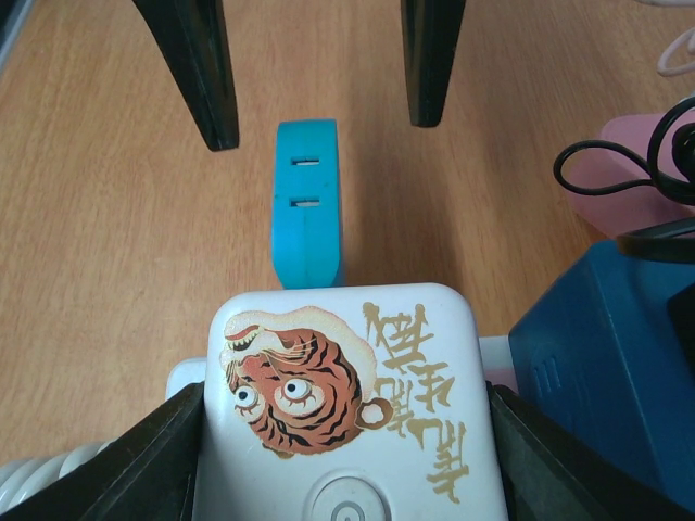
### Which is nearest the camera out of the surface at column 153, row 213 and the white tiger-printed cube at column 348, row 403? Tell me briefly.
Should be the white tiger-printed cube at column 348, row 403.

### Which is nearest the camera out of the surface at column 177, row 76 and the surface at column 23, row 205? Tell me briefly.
Should be the surface at column 177, row 76.

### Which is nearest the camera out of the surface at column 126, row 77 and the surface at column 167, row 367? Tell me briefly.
Should be the surface at column 167, row 367.

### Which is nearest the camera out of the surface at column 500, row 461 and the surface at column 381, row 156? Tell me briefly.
Should be the surface at column 500, row 461.

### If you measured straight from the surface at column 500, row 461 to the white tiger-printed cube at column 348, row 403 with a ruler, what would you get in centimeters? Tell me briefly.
About 3.1 cm, straight-line.

